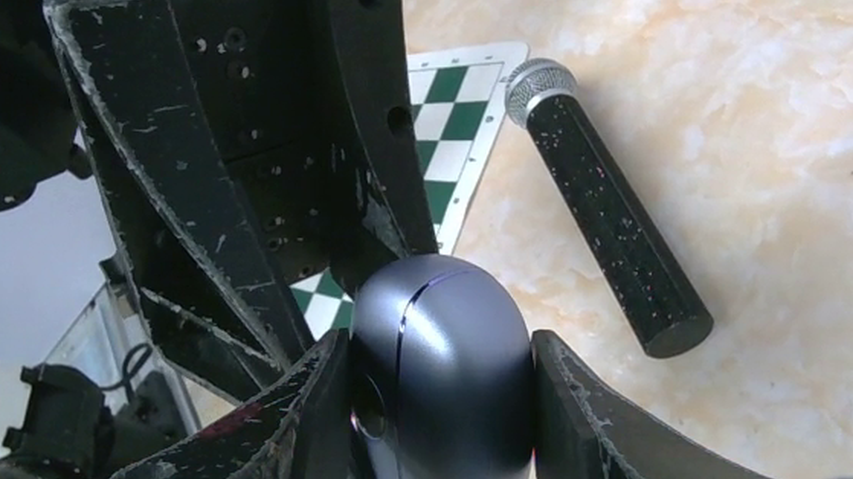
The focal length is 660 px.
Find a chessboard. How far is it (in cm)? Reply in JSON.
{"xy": [458, 75], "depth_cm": 56.8}
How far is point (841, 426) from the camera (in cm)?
30.1
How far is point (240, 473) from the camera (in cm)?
7.1
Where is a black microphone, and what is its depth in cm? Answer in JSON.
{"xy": [661, 302], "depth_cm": 34.0}
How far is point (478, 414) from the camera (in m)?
0.122
